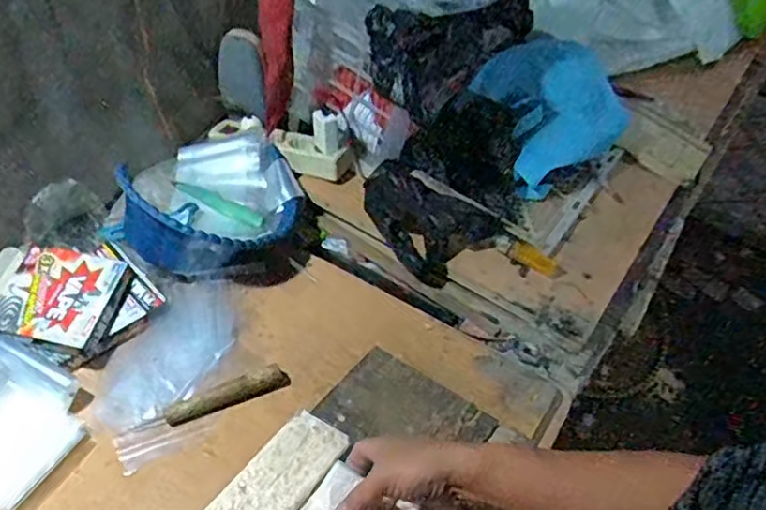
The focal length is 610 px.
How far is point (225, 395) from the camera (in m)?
0.728
